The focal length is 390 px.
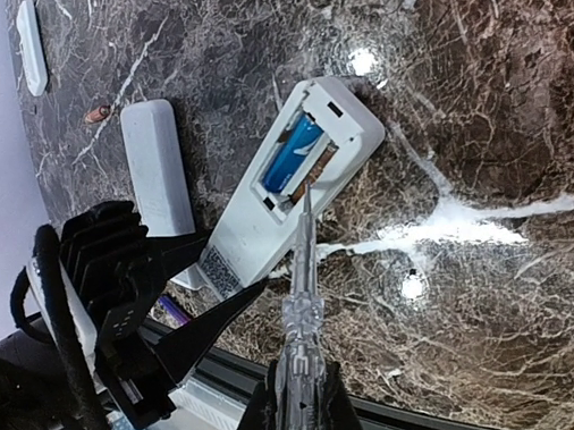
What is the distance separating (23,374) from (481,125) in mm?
220

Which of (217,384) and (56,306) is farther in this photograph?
(217,384)

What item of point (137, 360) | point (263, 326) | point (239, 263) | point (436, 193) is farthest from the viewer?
point (263, 326)

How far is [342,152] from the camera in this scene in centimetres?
13.8

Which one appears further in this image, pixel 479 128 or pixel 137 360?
pixel 137 360

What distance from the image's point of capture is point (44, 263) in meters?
0.095

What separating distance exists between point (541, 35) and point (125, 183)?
31.6 cm

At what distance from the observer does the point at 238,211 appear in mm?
188

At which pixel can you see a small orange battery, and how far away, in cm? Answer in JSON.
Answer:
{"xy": [98, 115], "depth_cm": 29.8}

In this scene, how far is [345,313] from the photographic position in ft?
0.633

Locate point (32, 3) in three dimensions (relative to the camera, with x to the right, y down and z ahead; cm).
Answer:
(-33.9, -27.2, 38.3)

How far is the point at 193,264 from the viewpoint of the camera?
9.10 inches

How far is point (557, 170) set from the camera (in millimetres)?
106

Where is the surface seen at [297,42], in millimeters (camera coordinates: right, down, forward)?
(4, -74, 157)

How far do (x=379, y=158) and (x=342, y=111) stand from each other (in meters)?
0.028

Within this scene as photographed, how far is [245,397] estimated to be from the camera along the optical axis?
306mm

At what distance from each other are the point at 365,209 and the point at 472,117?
0.061m

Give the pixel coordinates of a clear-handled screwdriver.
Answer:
[302, 300]

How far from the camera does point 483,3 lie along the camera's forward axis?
0.103 m
